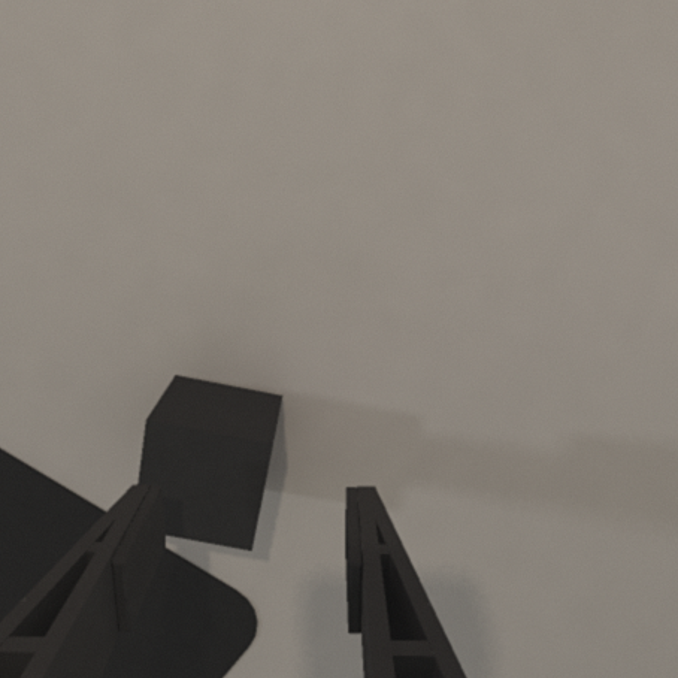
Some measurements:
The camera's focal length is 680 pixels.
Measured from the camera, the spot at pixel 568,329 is 17.9 cm away.
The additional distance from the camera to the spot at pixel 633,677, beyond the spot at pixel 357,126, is 4.9 cm.
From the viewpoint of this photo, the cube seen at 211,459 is 15.7 cm away.
